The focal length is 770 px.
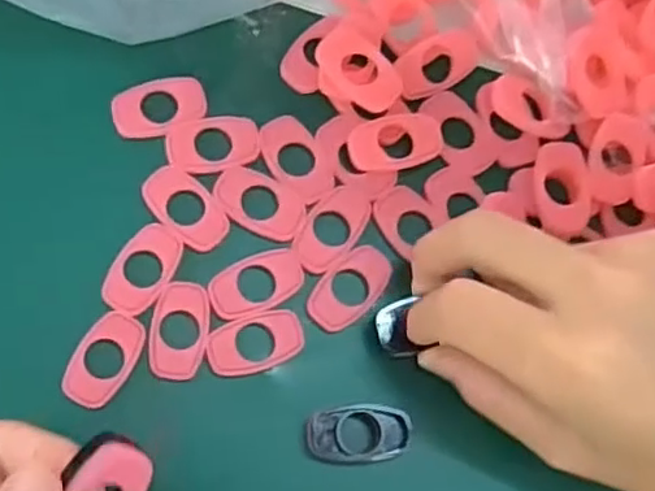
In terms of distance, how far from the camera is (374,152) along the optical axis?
27.6 cm

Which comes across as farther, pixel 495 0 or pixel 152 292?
pixel 495 0

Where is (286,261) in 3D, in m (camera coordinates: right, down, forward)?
(-0.014, 0.006, 0.263)

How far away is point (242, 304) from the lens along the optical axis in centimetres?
25.8

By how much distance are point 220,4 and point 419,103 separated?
80mm

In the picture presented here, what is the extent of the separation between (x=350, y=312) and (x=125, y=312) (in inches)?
2.98

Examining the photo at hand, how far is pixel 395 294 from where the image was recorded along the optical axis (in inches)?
10.52

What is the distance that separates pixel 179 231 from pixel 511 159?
12.2cm

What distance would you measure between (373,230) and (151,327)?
8.5 centimetres

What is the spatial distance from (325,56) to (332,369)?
109 mm

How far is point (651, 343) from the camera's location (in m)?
0.202

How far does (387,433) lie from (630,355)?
8.4cm

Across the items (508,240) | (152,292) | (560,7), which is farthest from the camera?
(560,7)

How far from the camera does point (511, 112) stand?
0.951 feet

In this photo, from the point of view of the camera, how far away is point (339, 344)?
0.268 metres

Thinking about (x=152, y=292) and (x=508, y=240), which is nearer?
(x=508, y=240)

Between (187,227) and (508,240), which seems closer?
(508,240)

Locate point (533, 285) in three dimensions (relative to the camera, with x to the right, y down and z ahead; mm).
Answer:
(56, 11, 218)

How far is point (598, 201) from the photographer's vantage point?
0.936 ft

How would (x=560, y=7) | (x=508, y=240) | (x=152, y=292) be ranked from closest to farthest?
(x=508, y=240)
(x=152, y=292)
(x=560, y=7)

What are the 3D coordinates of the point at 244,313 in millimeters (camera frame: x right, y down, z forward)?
(-28, 23, 257)

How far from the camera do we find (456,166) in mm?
284

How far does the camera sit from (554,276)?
21.5 centimetres
